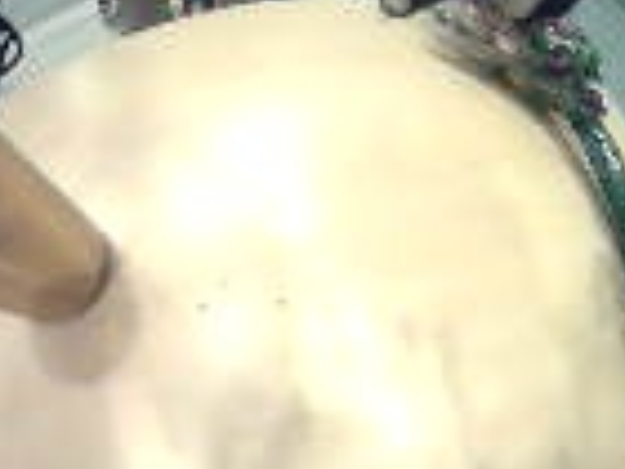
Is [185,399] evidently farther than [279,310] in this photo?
No

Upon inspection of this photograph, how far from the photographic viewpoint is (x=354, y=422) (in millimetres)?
232

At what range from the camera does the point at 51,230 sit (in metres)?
0.171

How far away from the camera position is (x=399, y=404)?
0.800ft

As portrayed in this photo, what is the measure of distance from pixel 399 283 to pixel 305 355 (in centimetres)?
10.3

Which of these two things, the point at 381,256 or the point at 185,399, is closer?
the point at 185,399

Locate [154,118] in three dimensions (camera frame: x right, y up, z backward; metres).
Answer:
(-0.152, 0.130, -0.340)

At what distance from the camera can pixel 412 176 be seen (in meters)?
0.344

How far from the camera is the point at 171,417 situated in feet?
0.705

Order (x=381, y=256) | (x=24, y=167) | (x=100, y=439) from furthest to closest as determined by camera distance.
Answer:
(x=381, y=256) > (x=100, y=439) > (x=24, y=167)

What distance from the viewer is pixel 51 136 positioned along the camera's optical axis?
0.326 m

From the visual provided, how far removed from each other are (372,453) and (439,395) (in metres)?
0.077

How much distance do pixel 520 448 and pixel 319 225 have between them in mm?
275

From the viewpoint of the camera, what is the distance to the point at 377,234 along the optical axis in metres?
0.308

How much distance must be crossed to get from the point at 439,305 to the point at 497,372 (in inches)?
3.25

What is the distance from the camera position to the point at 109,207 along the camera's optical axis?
0.290m

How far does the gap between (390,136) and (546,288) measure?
218 millimetres

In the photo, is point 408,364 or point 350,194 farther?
point 350,194

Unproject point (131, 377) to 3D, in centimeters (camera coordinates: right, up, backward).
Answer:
(-14.4, -10.1, -22.5)

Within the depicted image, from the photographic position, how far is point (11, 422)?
0.191 meters

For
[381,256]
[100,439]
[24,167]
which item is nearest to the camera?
[24,167]

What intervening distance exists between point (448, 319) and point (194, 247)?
225mm

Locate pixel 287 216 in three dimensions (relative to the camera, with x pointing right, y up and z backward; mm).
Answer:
(-21, 16, -304)
